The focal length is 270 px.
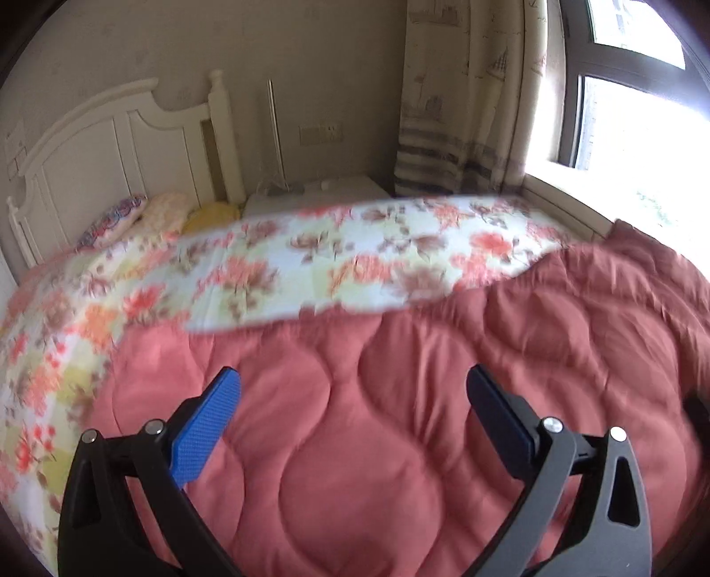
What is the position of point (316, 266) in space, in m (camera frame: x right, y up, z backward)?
(-0.049, 0.034, -0.357)

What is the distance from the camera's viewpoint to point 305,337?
0.230m

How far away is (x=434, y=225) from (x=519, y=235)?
159 mm

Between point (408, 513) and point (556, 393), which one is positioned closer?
point (408, 513)

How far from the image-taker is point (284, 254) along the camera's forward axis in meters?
0.382

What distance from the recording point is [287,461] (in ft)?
0.457

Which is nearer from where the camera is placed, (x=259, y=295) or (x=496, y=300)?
(x=496, y=300)

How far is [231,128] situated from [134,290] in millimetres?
833

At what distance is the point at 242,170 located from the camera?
3.265 ft

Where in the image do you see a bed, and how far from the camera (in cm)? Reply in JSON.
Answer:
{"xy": [289, 266], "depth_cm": 35.8}

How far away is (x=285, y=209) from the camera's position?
2.952ft

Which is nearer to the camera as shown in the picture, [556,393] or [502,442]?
[502,442]

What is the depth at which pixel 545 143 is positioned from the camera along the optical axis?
2.110 feet

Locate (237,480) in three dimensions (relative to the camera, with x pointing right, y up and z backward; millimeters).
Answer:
(-72, -117, -128)

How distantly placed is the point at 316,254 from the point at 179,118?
0.972 meters

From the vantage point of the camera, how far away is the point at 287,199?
968 millimetres

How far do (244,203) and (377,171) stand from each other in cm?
60.6

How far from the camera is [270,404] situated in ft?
0.563
